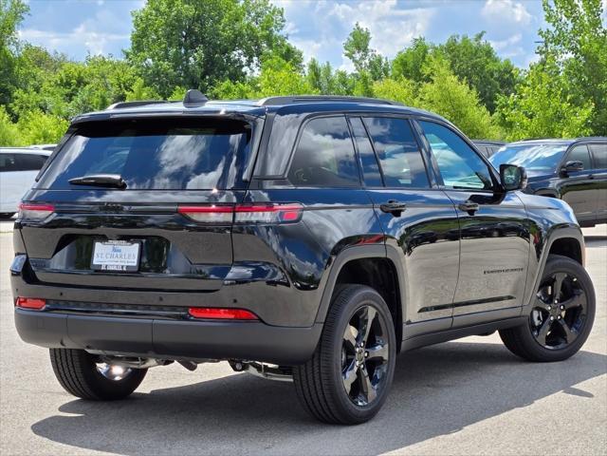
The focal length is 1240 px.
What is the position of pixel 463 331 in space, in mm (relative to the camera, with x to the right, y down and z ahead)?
(1018, 656, 7902)

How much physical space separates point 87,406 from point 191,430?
100cm

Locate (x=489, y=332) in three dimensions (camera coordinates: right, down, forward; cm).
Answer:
(125, 70, 833)

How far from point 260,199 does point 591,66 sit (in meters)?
43.9

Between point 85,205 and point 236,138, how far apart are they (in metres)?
0.88

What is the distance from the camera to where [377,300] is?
6.84 metres

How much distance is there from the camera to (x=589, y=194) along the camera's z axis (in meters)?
21.7

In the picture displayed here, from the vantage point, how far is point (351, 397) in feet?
22.2

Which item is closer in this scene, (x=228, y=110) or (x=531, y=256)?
(x=228, y=110)

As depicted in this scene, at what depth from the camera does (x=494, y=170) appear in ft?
27.6

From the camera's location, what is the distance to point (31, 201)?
22.2 feet

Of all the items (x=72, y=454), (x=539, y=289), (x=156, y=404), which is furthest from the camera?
(x=539, y=289)

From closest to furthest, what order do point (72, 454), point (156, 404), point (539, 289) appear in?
1. point (72, 454)
2. point (156, 404)
3. point (539, 289)

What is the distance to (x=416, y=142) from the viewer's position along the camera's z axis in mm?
7645

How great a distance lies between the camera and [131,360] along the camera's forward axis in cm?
695

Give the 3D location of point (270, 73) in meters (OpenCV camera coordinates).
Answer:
(-1.54, -7.25, 58.38)

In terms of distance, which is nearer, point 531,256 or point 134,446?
point 134,446

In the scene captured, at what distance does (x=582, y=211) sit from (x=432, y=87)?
3029cm

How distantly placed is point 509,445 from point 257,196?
5.85 feet

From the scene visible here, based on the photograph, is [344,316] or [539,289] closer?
[344,316]

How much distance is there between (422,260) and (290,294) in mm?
1333

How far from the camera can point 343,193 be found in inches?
265

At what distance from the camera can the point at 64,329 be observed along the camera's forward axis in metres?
6.54
